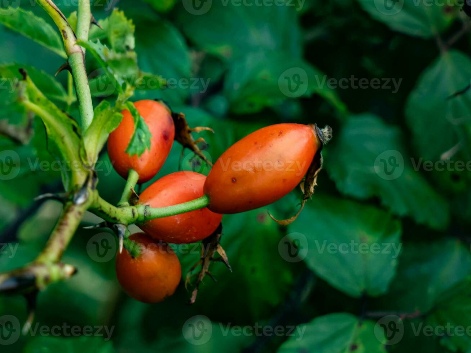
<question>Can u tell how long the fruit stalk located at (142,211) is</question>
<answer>About 1.8 centimeters</answer>
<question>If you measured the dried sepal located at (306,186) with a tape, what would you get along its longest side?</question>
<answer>About 1.7 centimeters</answer>
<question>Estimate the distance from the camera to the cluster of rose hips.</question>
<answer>About 10.7 centimeters</answer>
